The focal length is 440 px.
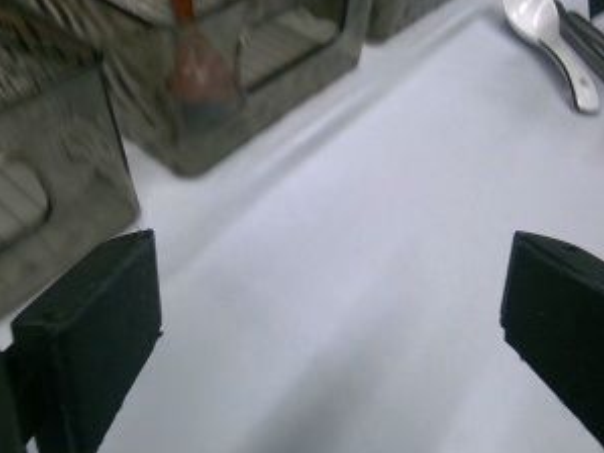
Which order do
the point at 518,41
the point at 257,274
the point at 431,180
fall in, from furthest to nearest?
the point at 518,41 > the point at 431,180 > the point at 257,274

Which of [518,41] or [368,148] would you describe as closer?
[368,148]

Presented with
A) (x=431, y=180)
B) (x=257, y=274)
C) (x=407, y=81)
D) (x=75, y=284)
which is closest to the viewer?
(x=75, y=284)

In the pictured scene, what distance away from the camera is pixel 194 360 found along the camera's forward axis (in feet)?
0.519

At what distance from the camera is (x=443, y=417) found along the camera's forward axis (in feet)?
0.506

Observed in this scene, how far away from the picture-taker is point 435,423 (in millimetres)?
153

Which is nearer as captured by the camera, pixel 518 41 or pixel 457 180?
pixel 457 180

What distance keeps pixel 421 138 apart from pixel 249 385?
0.537 feet

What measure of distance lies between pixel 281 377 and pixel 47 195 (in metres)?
0.102

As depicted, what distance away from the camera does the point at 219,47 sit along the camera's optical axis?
172 millimetres

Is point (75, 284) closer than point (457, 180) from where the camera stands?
Yes

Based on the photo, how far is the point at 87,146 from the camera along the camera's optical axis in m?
0.146

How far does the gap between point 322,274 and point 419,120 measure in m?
0.124

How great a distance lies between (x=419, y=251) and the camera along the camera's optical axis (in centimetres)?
19.7

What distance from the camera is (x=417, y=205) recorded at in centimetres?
21.4

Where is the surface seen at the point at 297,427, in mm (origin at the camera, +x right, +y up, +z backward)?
(-1, -68, -148)

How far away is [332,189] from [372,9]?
5.70 inches

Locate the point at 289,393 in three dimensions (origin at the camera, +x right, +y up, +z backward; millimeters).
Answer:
(-4, -59, -154)

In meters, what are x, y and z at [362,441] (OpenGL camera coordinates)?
(0.020, -0.072, -0.147)

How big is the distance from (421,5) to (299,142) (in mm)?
171

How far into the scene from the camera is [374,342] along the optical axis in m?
0.169

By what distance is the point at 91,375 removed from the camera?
68 mm
